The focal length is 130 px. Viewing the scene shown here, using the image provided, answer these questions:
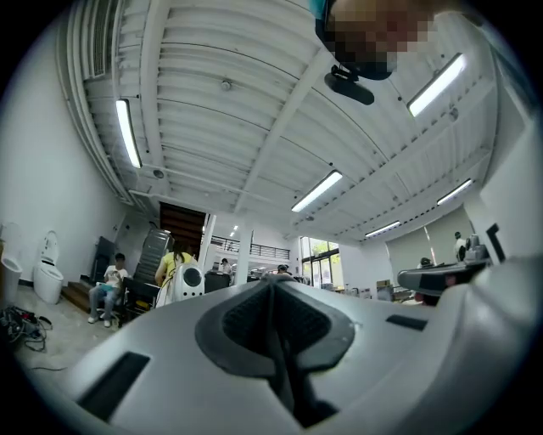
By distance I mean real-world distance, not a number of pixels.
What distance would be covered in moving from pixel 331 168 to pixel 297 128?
93.9 cm

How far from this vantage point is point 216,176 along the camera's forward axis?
7.513 feet

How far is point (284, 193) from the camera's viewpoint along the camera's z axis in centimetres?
269.2

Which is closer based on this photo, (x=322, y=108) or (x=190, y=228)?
(x=322, y=108)

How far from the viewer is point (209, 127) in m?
1.461

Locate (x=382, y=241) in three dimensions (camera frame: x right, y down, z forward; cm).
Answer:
(467.0, 101.5, 428.5)

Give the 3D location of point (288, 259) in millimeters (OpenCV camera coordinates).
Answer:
(1117, 2467, 7235)

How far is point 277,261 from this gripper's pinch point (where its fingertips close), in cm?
728.6

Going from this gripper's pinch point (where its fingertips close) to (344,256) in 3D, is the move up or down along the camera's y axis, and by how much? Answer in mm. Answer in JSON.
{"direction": "down", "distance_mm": 1879}

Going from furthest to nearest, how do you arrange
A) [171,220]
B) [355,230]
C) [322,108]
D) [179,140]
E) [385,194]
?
1. [355,230]
2. [171,220]
3. [385,194]
4. [179,140]
5. [322,108]

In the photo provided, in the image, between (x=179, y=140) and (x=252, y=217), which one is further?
(x=252, y=217)

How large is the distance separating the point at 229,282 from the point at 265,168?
102.16 inches

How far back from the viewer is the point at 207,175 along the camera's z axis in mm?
2266

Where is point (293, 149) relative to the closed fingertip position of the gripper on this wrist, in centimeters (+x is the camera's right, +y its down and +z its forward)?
(34.1, -105.8, 165.9)

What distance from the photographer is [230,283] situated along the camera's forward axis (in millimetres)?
2988

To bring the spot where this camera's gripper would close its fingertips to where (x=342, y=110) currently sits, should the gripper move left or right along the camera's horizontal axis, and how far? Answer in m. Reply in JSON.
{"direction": "right", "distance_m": 0.877}

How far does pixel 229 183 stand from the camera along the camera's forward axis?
2.458 m

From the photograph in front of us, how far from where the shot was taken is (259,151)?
6.002 ft

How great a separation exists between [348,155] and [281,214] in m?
2.164

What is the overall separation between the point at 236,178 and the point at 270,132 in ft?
3.775

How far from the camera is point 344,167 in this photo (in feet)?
6.449

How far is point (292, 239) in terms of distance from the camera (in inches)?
295.97

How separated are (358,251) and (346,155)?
516.9 cm

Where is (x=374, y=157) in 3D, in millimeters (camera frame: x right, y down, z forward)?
(1746, -996, 1675)

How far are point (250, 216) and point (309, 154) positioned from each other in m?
2.101

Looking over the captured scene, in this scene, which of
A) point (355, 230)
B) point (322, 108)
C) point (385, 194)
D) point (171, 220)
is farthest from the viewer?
point (355, 230)
